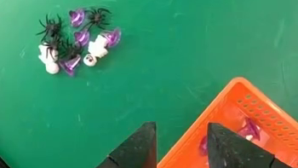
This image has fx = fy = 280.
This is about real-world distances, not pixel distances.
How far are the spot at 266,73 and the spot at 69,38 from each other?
Straight line: 219 millimetres.
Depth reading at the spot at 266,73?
About 283 millimetres.
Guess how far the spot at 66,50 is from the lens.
Roughly 314 millimetres from the viewpoint.
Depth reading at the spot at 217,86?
I'd say 289 millimetres.
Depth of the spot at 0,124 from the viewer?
That's 323 millimetres.
